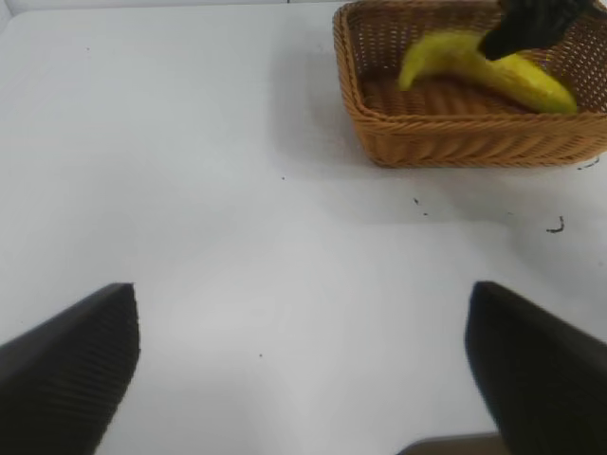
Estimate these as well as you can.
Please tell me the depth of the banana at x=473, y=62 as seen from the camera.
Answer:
Maybe 50.9 cm.
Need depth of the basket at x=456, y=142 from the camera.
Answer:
It's roughly 43.3 cm from the lens.
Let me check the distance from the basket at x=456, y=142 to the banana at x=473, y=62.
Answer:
It comes to 12.7 cm.
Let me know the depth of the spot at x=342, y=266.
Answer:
That's 41.4 cm.
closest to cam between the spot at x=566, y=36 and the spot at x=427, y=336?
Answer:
That's the spot at x=427, y=336.
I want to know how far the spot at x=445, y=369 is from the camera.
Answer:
It's about 36.4 cm away.
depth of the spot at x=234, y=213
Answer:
44.6 cm from the camera.
